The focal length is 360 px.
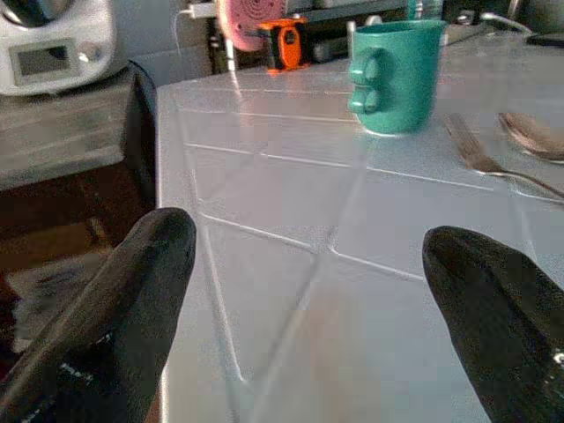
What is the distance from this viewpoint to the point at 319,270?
197 millimetres

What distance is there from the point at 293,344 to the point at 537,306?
113 mm

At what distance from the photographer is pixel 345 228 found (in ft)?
0.743

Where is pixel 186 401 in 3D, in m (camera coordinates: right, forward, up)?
(-0.040, 0.142, -0.077)

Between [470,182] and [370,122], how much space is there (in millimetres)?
114

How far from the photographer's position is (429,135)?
0.330 metres

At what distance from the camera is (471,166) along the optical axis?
0.271 m

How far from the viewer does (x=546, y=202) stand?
0.225m

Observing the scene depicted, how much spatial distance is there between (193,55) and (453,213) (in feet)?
2.993

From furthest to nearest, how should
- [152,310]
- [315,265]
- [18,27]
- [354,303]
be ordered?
1. [18,27]
2. [315,265]
3. [354,303]
4. [152,310]

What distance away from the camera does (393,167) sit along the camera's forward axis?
0.941ft

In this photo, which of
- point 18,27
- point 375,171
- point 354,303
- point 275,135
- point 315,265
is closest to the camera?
point 354,303

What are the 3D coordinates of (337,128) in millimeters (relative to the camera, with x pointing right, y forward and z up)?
(55, 375, 85)

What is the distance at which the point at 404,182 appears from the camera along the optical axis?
10.48 inches

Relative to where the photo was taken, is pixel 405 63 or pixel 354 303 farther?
pixel 405 63

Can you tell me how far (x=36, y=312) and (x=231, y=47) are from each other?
0.774 metres

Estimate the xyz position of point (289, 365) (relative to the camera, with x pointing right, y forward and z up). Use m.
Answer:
(0.002, 0.150, -0.066)

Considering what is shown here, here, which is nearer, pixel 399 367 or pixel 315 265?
pixel 399 367

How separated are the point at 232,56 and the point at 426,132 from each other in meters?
0.492

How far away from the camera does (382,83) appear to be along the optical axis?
0.994 feet

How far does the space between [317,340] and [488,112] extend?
322 mm

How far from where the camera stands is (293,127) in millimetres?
396

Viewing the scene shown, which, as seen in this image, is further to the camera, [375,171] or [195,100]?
[195,100]
